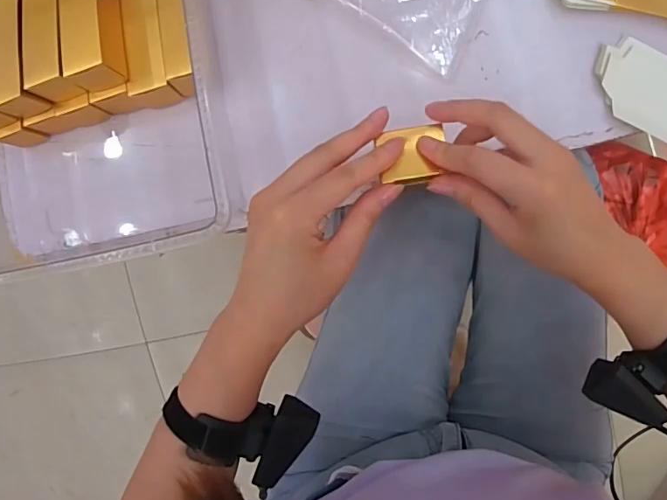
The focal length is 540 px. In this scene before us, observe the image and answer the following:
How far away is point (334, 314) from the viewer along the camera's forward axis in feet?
1.711

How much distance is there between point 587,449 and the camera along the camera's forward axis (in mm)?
484

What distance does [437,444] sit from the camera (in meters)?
0.455

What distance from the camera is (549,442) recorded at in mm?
480

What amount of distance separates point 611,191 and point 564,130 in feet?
1.462

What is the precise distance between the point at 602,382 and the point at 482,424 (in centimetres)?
22.4

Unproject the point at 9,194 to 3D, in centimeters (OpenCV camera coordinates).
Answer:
(-31.2, -3.9, 44.7)

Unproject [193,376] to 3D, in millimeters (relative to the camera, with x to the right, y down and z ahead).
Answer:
(-91, 84, 336)

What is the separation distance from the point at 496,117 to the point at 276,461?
0.272 m

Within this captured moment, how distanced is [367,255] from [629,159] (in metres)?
0.575

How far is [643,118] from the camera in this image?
16.09 inches

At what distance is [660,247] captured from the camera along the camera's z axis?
785 millimetres

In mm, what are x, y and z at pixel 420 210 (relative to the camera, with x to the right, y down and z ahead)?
(76, -34, 465)

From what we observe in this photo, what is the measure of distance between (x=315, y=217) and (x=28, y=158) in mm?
318

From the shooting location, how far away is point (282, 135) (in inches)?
17.21

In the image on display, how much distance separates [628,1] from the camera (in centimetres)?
39.5

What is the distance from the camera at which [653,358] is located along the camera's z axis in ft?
1.037
